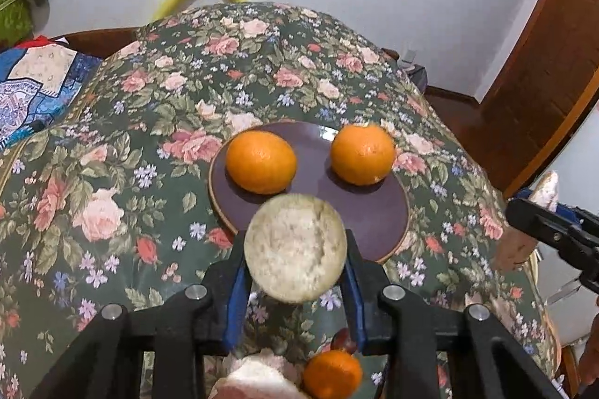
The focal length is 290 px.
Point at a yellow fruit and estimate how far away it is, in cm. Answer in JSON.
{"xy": [261, 162], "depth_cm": 23.5}
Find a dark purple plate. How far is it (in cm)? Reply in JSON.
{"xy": [378, 213], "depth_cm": 27.3}
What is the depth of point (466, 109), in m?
2.02
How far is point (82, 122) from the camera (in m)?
0.30
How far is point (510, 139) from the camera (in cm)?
170.8
